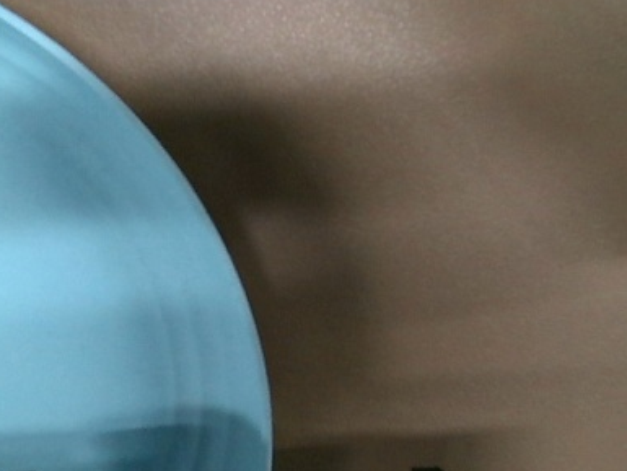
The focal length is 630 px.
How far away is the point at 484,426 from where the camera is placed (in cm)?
16.2

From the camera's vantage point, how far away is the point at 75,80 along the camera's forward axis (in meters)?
0.131

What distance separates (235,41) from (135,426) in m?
0.097

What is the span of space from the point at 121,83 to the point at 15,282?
0.175ft

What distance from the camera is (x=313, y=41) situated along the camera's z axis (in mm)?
139

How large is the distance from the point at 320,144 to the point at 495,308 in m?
0.058

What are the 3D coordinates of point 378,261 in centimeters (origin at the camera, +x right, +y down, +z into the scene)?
(1.5, 0.6, 15.1)

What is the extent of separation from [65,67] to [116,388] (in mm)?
78

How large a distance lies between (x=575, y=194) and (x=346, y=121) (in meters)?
0.055

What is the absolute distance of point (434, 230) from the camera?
14.9 centimetres

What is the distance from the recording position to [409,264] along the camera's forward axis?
0.151 metres

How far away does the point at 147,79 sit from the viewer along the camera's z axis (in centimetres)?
13.9

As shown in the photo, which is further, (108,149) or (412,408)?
(412,408)

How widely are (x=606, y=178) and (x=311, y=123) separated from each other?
68 mm

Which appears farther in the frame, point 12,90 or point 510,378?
point 510,378

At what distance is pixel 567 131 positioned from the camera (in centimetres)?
14.4

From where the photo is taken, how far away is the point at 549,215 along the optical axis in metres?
0.149

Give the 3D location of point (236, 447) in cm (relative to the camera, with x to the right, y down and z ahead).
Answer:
(-1.9, 5.2, 15.2)

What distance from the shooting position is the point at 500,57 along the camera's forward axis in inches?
5.51

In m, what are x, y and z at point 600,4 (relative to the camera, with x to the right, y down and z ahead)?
(0.060, -0.049, 0.138)
